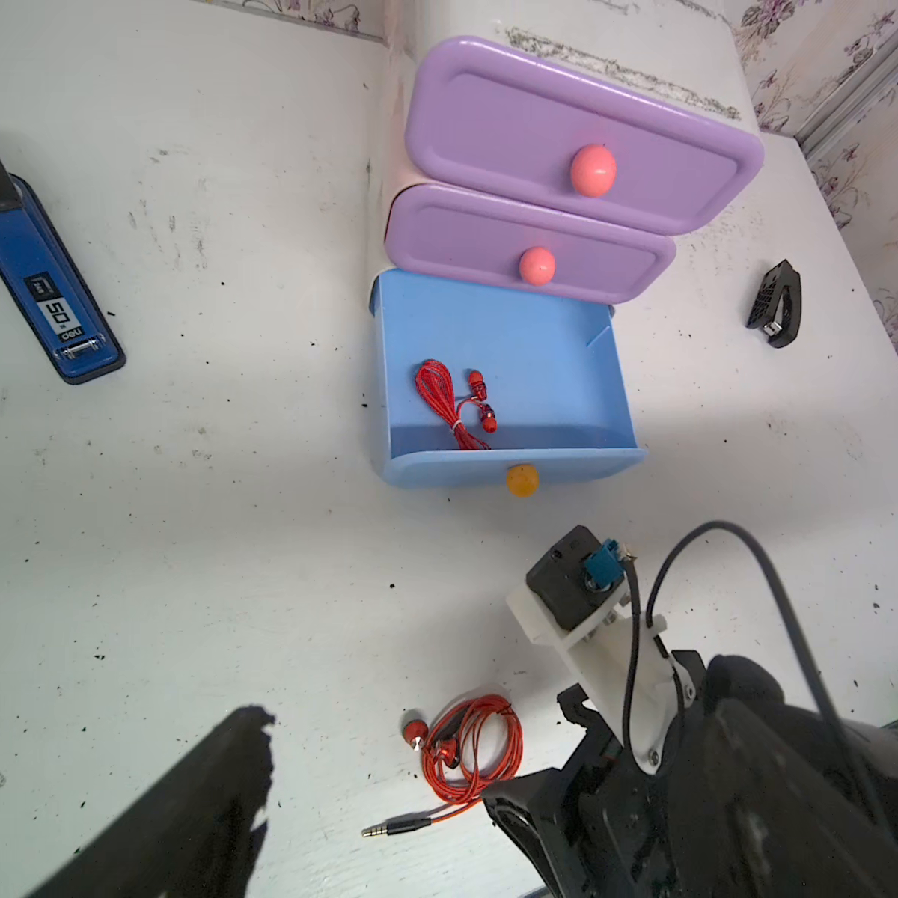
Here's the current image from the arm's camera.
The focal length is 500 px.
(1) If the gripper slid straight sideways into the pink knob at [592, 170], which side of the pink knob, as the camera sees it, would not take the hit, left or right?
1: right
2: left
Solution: 1: right
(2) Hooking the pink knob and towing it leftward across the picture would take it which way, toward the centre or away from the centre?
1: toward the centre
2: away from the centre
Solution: 1: toward the centre
